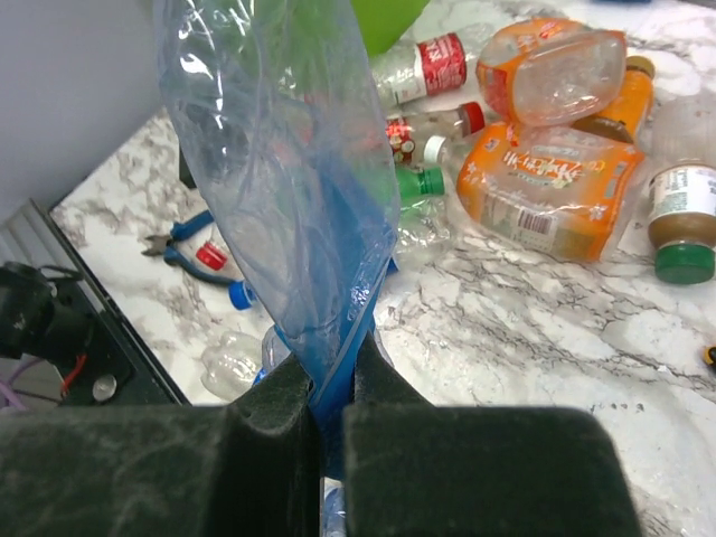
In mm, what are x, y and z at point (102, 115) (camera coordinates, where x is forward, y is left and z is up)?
(674, 403, 242)

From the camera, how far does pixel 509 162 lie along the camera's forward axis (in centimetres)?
39.9

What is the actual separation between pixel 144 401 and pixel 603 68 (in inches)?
21.64

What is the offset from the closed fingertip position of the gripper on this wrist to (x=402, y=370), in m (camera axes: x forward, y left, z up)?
(0.261, -0.044, -0.073)

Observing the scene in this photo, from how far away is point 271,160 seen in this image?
3.31 inches

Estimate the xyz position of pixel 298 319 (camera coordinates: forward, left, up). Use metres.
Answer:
(0.088, 0.013, -0.010)

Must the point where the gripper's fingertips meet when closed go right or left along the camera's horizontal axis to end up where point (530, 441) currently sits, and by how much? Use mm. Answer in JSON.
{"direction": "right", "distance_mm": 19}

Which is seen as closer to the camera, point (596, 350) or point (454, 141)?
point (596, 350)

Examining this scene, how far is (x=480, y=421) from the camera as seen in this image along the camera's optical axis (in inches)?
1.33

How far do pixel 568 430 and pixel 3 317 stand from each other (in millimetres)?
515

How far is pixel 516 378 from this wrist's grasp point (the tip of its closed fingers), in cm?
28.0

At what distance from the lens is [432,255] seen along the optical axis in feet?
1.480

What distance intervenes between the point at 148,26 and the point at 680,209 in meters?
0.720

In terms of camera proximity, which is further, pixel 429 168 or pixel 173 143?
pixel 173 143

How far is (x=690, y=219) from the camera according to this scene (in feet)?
1.137

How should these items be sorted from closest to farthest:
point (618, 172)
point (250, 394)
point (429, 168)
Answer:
point (250, 394), point (618, 172), point (429, 168)

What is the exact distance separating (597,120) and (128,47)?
0.646 metres

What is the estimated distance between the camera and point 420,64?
500 mm

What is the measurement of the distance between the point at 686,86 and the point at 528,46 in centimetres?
17.6

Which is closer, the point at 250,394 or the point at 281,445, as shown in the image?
the point at 281,445

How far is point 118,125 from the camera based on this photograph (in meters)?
0.698

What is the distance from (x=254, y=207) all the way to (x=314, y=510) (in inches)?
2.61

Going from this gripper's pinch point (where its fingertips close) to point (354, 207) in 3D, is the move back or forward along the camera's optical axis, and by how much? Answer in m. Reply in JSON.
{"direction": "back", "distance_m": 0.042}

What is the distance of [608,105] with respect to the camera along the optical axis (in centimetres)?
39.5

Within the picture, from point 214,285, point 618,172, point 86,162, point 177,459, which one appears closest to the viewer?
point 177,459

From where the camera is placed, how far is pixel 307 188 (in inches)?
3.57

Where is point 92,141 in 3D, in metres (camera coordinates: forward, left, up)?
(0.685, 0.425, 0.206)
